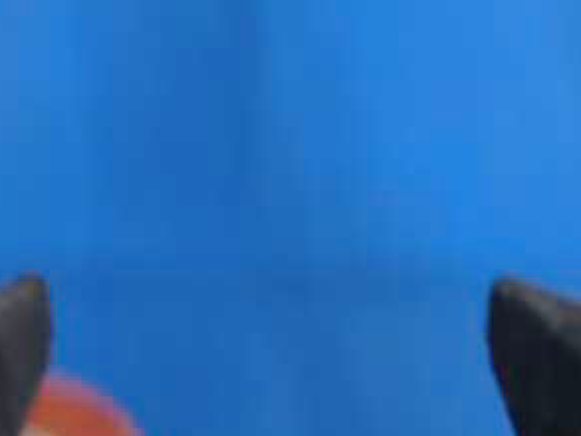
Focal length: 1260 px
(1) Find the depth of the point at column 351, row 90. Roughly is fine. Use a full sentence.
Solution: The point at column 351, row 90 lies at roughly 47 cm from the camera.
(2) What distance separates the point at column 246, row 431 from the camera? Roughly is fine. Use a full sentence.
Solution: The point at column 246, row 431 sits 37 cm from the camera.
(3) What's the camera's distance to the point at column 357, row 179? Roughly is fine. Use a full sentence.
Solution: Along the camera's viewing axis, the point at column 357, row 179 is 45 cm out.
(4) What depth does the camera see the point at column 472, row 60 at? Roughly is fine. Use a full sentence.
Solution: The camera sees the point at column 472, row 60 at a depth of 49 cm.
(5) I'd like the distance from the camera to the point at column 423, row 425. Roughly is fine. Use a full sentence.
Solution: Looking through the camera, the point at column 423, row 425 is about 39 cm away.
(6) What's the depth to the point at column 488, row 30? Roughly is fine. Use a full sentence.
Solution: Along the camera's viewing axis, the point at column 488, row 30 is 51 cm out.
